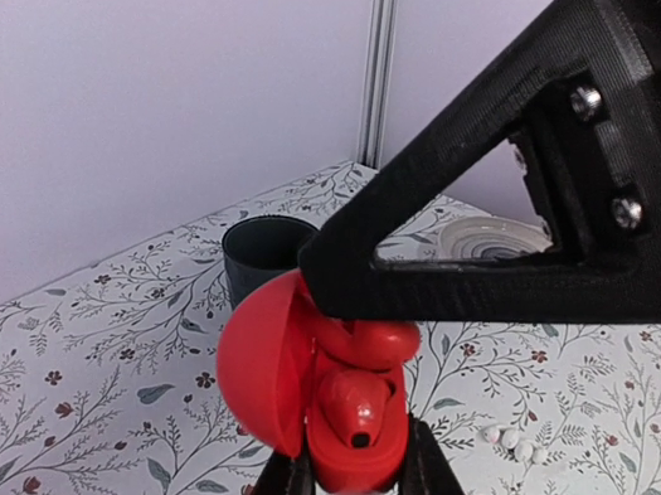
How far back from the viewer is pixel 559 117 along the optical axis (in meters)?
0.067

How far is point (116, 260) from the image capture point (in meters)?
0.474

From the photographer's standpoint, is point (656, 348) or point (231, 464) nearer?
point (231, 464)

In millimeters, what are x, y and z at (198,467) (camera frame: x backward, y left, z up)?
(-273, 96, -159)

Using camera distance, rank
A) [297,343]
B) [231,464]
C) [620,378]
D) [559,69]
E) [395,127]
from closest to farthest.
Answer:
[559,69]
[297,343]
[231,464]
[620,378]
[395,127]

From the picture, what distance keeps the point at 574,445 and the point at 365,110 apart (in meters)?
0.638

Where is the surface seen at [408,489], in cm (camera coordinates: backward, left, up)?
(-7.5, -1.5, -4.8)

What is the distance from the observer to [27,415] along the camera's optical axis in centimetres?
28.1

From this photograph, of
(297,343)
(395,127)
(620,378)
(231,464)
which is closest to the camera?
(297,343)

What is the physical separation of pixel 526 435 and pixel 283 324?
31.1cm

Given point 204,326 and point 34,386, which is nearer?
point 34,386

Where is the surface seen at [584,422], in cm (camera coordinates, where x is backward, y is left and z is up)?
(-31.2, -22.1, -15.8)

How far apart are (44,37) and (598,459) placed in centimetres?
62.0

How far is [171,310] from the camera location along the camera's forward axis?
1.354 feet

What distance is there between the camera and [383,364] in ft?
0.292

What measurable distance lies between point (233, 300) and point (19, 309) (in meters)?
0.252

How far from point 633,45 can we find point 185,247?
0.509 meters

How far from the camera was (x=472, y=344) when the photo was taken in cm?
39.8

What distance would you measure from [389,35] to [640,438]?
693mm

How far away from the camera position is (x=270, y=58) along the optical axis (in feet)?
1.783

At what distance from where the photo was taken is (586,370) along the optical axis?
0.365 metres

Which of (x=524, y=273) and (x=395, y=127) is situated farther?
(x=395, y=127)

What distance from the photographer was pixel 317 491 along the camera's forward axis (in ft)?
0.877
